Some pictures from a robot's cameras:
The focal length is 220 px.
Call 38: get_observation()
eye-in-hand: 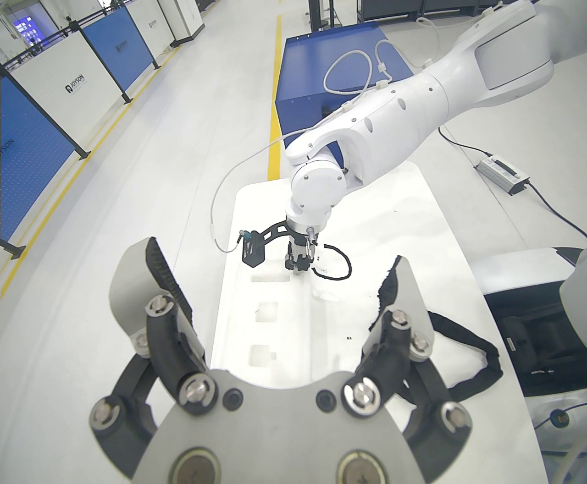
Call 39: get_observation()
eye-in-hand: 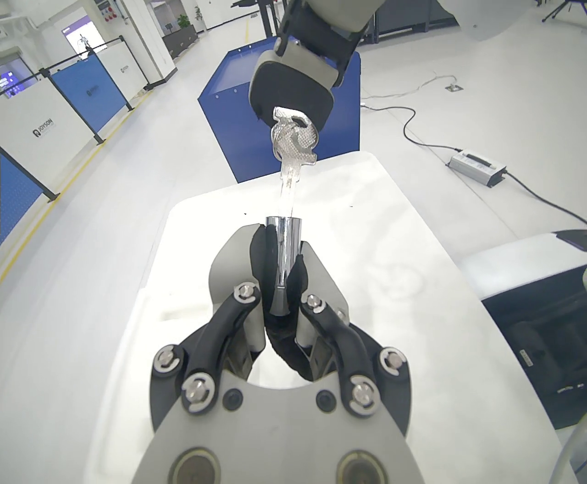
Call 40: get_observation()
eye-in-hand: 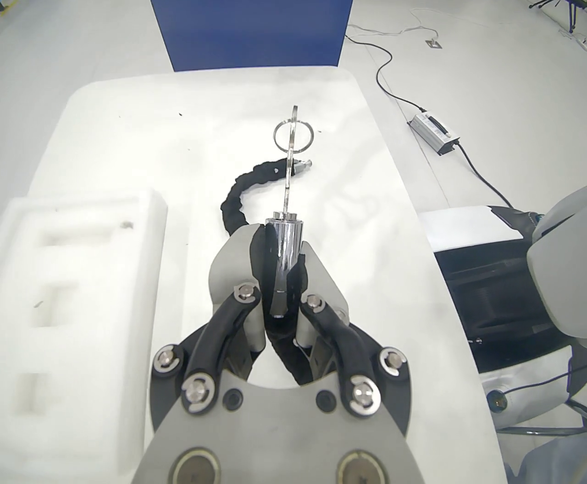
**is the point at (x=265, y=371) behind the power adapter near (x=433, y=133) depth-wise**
No

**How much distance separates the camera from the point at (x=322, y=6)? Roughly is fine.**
~0.4 meters

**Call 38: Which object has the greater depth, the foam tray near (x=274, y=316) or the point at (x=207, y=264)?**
The point at (x=207, y=264)

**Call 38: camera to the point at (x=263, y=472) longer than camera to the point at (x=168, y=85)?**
No

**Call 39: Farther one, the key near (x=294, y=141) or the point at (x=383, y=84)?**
The point at (x=383, y=84)

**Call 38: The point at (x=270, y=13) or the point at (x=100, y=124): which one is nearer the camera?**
The point at (x=100, y=124)

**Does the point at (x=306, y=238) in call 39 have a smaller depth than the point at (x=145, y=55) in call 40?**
Yes

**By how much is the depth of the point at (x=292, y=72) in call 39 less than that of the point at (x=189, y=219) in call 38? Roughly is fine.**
1.5 meters

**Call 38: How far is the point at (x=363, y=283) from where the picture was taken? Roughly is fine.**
~0.5 meters

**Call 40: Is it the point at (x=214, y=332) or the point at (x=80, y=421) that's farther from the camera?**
The point at (x=80, y=421)

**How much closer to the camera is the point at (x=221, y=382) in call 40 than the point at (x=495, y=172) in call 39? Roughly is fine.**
1.0 meters

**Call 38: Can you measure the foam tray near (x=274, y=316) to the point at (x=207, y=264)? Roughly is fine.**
~1.0 meters

